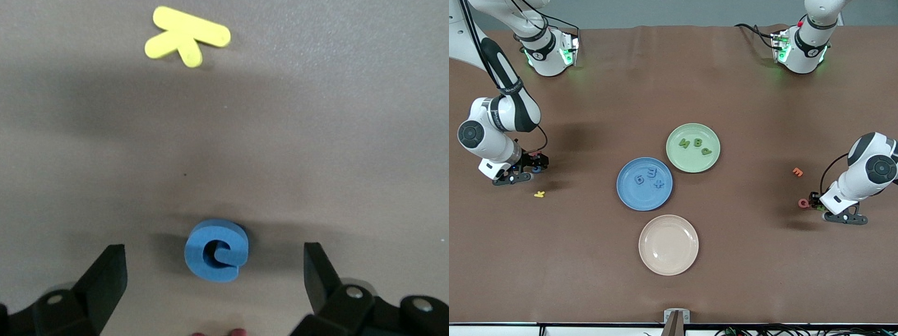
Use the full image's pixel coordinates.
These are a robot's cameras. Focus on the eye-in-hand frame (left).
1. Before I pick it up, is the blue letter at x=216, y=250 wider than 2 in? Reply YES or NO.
NO
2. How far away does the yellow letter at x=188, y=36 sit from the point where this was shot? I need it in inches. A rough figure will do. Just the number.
5
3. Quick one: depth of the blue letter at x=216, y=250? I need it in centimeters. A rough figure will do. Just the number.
16
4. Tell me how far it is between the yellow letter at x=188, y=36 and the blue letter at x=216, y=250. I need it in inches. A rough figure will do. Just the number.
4
